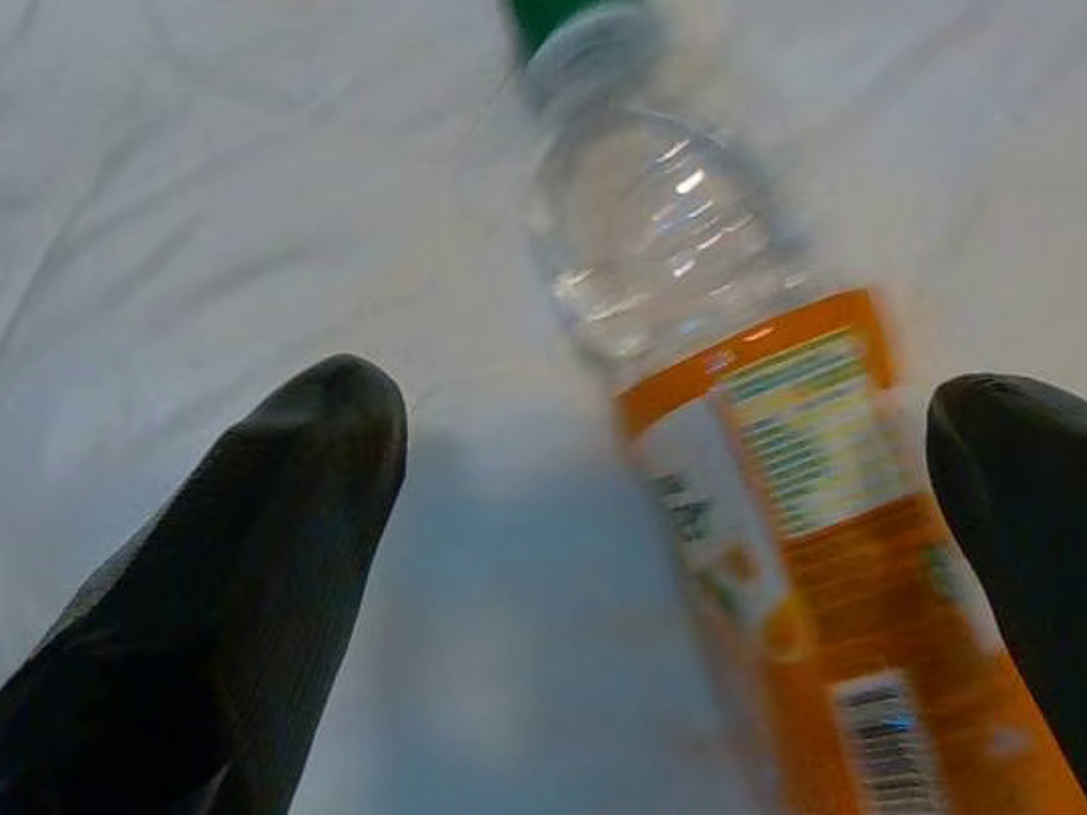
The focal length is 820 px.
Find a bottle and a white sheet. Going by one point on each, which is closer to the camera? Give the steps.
Bottle: at (750, 374), depth ~ 13.8 cm
White sheet: at (254, 137), depth ~ 19.0 cm
Compare the depths: 13.8 < 19.0
Answer: bottle
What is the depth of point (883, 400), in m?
0.138
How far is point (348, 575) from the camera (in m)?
0.084
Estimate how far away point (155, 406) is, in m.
0.181
